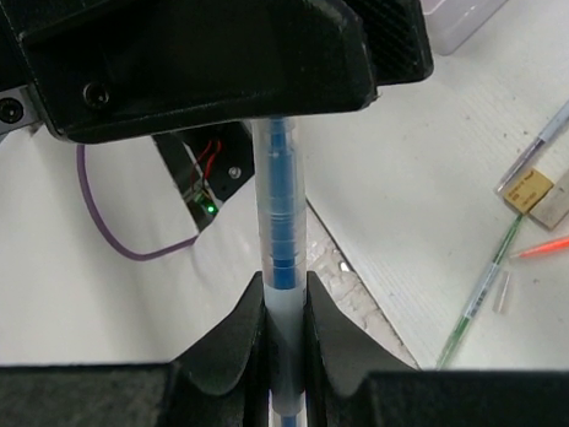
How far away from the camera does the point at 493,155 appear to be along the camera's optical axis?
0.40 m

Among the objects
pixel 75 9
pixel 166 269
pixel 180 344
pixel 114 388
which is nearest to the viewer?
pixel 114 388

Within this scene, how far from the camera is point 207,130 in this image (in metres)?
0.56

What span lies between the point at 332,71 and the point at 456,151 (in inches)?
15.23

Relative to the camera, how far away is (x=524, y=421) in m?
0.03

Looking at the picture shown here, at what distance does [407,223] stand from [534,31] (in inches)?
7.84

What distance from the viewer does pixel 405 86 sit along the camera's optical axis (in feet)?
1.51

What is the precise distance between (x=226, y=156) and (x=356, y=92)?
487mm

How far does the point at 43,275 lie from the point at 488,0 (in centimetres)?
63.4

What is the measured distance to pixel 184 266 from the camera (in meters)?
0.55

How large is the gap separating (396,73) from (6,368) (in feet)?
0.21

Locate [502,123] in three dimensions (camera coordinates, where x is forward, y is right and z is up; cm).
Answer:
(40.5, 18.5, 7.7)

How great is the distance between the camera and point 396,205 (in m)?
0.44

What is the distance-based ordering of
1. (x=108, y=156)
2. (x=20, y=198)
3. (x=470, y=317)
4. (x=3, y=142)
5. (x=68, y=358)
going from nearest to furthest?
(x=470, y=317) → (x=68, y=358) → (x=108, y=156) → (x=20, y=198) → (x=3, y=142)

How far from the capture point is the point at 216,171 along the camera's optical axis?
545 millimetres

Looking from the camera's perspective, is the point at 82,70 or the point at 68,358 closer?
the point at 82,70

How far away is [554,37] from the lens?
1.308 ft

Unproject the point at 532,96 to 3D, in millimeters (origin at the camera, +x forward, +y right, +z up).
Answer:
(397, 208, 98)

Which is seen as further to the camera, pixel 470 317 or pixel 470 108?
pixel 470 108

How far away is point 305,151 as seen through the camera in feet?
1.65

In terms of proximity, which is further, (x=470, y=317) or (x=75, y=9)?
(x=470, y=317)

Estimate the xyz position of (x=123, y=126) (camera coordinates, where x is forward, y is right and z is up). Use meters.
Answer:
(0.097, -0.033, 0.017)

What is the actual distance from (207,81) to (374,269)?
0.37 m
